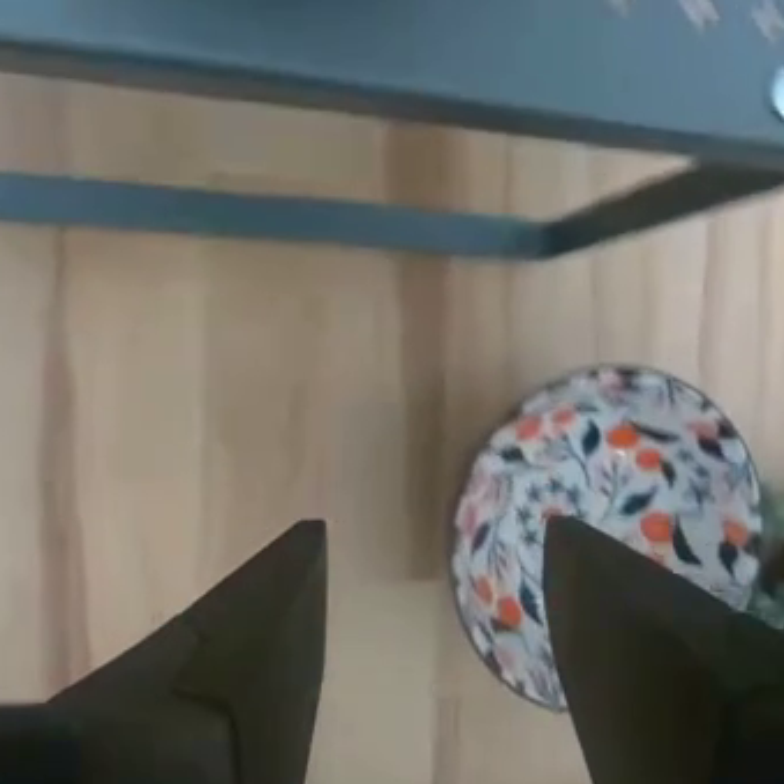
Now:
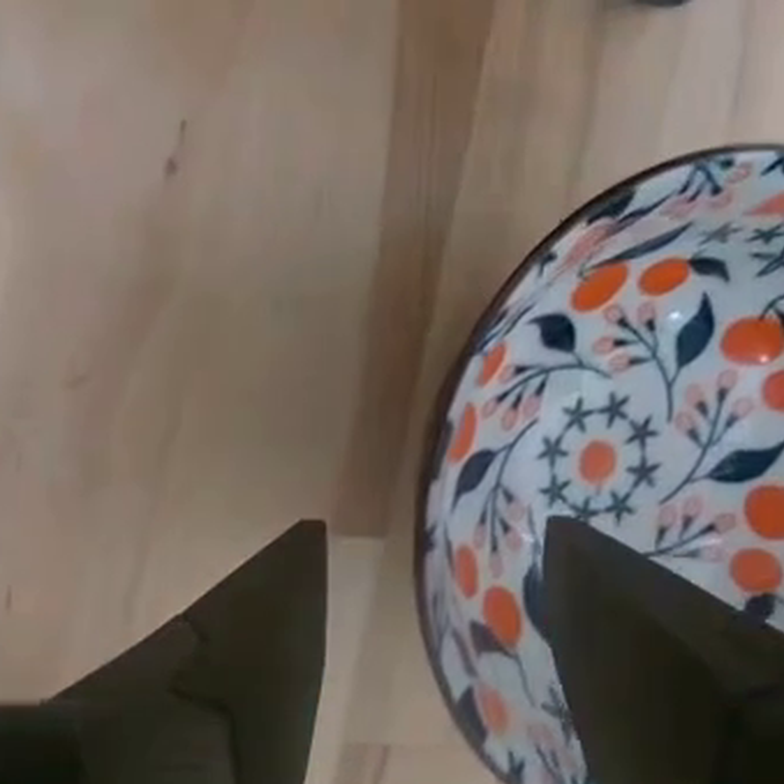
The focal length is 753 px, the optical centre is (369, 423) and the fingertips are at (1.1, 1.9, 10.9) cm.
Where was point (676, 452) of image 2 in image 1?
[595, 503]
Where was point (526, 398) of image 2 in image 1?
[502, 491]
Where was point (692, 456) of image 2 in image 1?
[605, 503]
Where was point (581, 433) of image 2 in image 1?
[538, 503]
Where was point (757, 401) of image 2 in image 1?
[634, 467]
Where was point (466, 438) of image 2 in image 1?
[471, 520]
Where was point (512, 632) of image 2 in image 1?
[516, 619]
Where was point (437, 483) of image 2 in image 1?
[456, 555]
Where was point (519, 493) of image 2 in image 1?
[508, 543]
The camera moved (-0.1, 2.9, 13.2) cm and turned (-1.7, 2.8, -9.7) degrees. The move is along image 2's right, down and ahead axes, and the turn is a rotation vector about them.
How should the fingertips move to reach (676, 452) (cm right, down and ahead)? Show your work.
Match in image 1: (595, 503)
Lens distortion: small
With the camera's turn undone = (595, 503) rotated by (1.7, -2.8, 9.7) degrees = (540, 513)
Disparity in x = 540 - 676 = -136 px
Pixels from centre = 540 - 369 = 171 px
Depth = (focal length * move right - pixels from centre * move ahead) / disparity = (753 * (-0.1) - 171 * 13.2) / (-136) = (-75.3 - 2257.2) / (-136) = -2332.5 / (-136) = 17.2 cm
Right of the camera = (x - centre x) * depth / focal length = (676 - 369) * 17.2 / 753 = 7.0 cm
Down from the camera = (y - centre y) * depth / focal length = (452 - 423) * 17.2 / 753 = 0.7 cm
Offset = (right, down, depth) - fingertips = (7.0, 0.7, 17.2) - (1.1, 1.9, 10.9) = (5.9, -1.2, 6.3) cm
Would closing now pinch that exact spot? no
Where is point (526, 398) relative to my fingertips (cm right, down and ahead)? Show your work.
Match in image 1: (502, 491)
Lens distortion: small
With the camera's turn undone = (502, 491) rotated by (1.7, -2.8, 9.7) degrees = (453, 486)
Disparity in y = 486 - 398 = 88 px
Pixels from centre = 486 - 423 = 63 px
Depth = (focal length * move down - pixels from centre * move ahead) / disparity = (753 * 2.9 - 63 * 13.2) / 88 = (2183.7 - 831.6) / 88 = 1352.1 / 88 = 15.4 cm
Right of the camera = (x - centre x) * depth / focal length = (526 - 369) * 15.4 / 753 = 3.2 cm
Down from the camera = (y - centre y) * depth / focal length = (398 - 423) * 15.4 / 753 = -0.5 cm
Offset = (right, down, depth) - fingertips = (3.2, -0.5, 15.4) - (1.1, 1.9, 10.9) = (2.1, -2.4, 4.5) cm
Would closing now pinch that exact spot? no
